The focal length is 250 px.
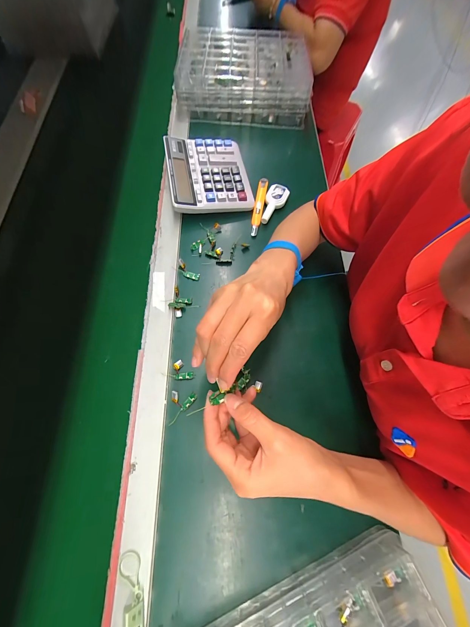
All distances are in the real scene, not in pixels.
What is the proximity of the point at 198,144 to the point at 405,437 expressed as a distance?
58.1 cm

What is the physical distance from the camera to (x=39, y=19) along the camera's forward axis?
629mm

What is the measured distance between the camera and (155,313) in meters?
0.400

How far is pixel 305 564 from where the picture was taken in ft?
0.957

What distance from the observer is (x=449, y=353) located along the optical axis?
0.711 ft

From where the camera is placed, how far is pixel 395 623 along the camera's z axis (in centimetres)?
24.6

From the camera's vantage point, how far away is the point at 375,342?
294mm

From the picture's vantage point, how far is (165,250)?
436mm

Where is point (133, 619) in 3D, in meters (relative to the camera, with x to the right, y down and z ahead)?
(-0.109, 0.326, 0.254)

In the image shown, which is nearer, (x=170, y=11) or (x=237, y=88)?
(x=237, y=88)

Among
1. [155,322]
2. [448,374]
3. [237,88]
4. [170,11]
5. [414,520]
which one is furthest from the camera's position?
[170,11]

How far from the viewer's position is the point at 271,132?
0.596 meters

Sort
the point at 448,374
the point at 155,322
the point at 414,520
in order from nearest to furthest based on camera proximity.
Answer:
1. the point at 448,374
2. the point at 414,520
3. the point at 155,322

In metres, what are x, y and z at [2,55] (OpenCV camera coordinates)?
(-0.653, -0.720, 0.684)

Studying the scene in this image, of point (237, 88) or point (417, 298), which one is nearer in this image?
point (417, 298)

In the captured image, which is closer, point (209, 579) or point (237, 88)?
point (209, 579)

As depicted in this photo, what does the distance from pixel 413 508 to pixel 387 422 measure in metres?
0.084

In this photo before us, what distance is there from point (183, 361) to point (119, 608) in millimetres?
283

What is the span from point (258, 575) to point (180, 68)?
88.6cm

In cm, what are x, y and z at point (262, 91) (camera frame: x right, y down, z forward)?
(5.4, -46.2, 52.5)

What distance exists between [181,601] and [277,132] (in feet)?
2.731

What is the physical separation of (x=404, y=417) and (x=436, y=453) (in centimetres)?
3.6

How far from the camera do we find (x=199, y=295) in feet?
1.358
